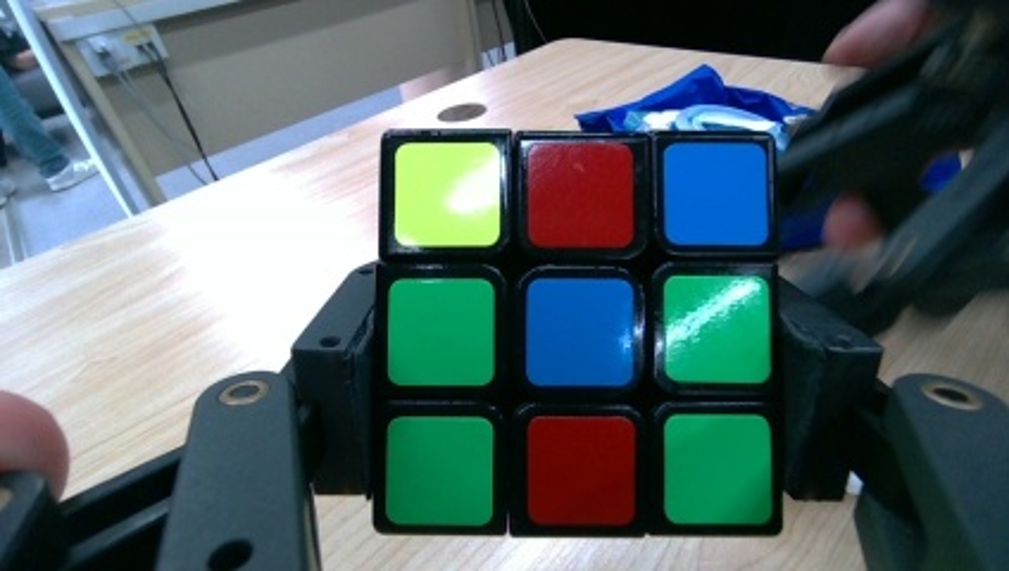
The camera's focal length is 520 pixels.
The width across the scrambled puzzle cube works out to 0.061 m.
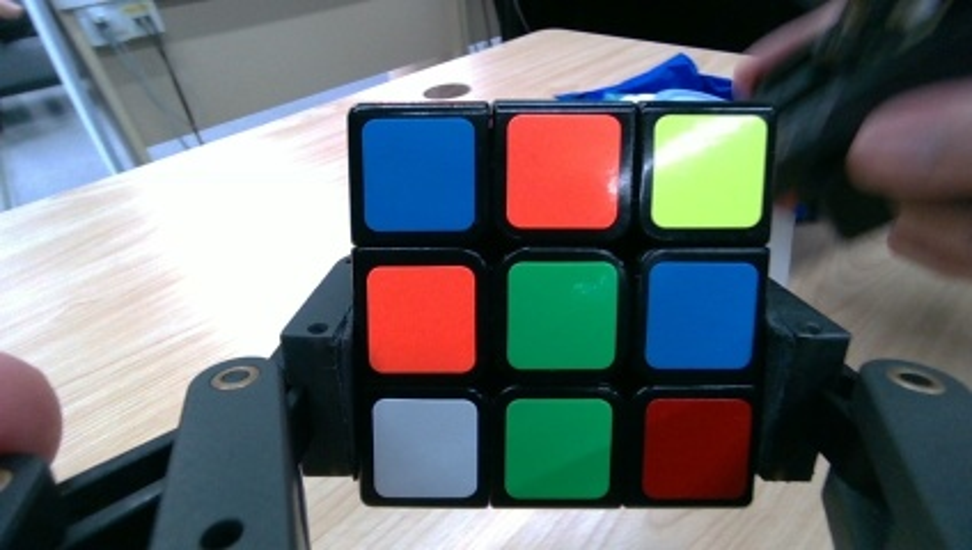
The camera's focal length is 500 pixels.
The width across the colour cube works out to 0.062 m.
